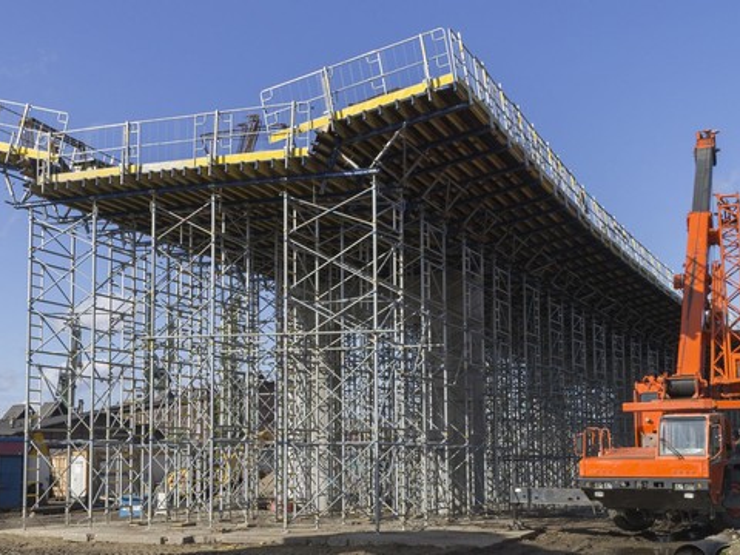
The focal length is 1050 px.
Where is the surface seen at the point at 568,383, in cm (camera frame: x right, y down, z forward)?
(814, 434, 4288)

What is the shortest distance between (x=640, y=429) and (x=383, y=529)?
626 centimetres

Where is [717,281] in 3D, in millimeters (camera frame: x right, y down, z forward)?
(8953, 99, 26755)

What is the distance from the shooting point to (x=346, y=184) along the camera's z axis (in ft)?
85.2

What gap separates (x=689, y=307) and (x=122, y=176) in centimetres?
1453

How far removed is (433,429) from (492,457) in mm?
6542

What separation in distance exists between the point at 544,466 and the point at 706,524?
55.8 ft

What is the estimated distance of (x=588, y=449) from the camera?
22.6 meters

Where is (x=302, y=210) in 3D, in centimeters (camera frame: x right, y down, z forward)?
(-176, -176, 2767)

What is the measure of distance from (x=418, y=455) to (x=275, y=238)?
25.7ft

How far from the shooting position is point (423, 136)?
78.8 ft

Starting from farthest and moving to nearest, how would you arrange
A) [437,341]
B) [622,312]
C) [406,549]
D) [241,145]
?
[622,312] > [437,341] > [241,145] > [406,549]

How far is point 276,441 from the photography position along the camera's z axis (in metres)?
24.3

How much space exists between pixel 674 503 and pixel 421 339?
7426 millimetres

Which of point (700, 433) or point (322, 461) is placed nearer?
point (700, 433)

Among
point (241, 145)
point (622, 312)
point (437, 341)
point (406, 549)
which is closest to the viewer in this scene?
point (406, 549)

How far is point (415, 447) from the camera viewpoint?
2460 cm

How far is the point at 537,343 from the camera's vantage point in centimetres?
3580

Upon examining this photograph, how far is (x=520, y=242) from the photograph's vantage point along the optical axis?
3299cm

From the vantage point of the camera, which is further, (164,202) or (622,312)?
(622,312)

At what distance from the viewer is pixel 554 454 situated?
3930 centimetres

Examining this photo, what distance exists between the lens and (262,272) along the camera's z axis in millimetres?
35416
